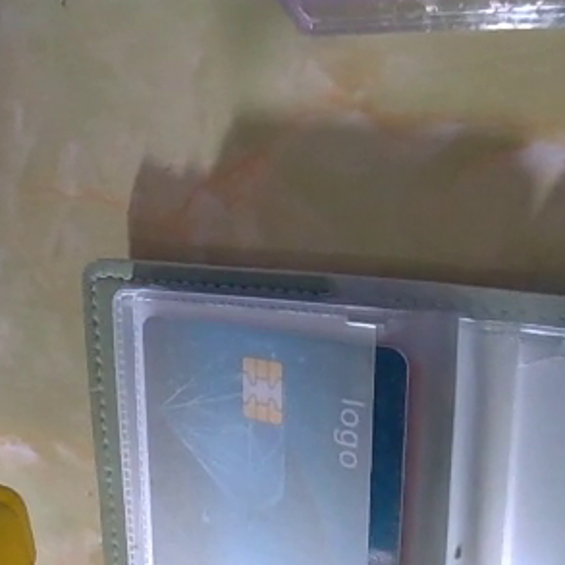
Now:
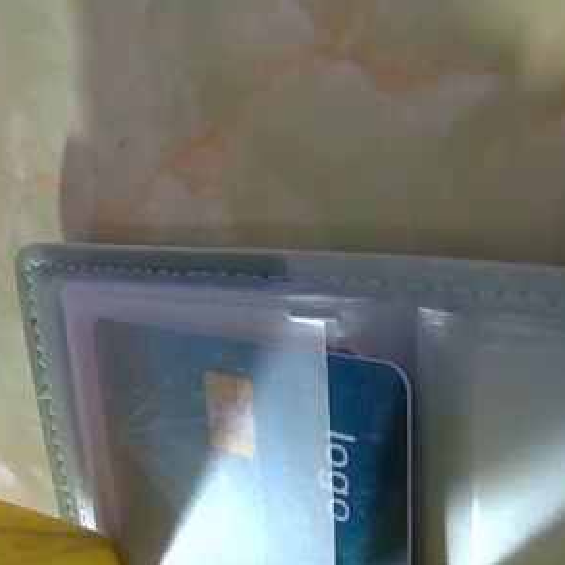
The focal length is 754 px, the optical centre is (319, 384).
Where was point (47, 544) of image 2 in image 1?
moved
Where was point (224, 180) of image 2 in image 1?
[255, 195]
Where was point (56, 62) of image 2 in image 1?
[114, 103]
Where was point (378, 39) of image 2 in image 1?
[382, 95]
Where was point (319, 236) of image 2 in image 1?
[331, 237]
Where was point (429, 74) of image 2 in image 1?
[418, 120]
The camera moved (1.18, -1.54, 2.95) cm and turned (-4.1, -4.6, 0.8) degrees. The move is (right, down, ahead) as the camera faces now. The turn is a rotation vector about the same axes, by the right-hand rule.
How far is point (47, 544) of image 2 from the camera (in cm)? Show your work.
Match in image 1: it moved, so can't triangulate
Depth by eye ≈ 11.4 cm
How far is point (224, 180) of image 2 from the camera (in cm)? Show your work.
Match in image 1: (255, 195)
Lens distortion: small
With the camera's turn undone = (255, 195) rotated by (4.1, 4.6, -0.8) degrees = (312, 138)
Disparity in x = 312 - 224 = 88 px
Pixels from centre = 312 - 319 = -7 px
Depth = (focal length · move right - pixels from centre · move ahead) / disparity = (754 · 1.18 - (-7) · 2.95) / 88 = (889.72 - (-20.65)) / 88 = 910.37 / 88 = 10.3 cm
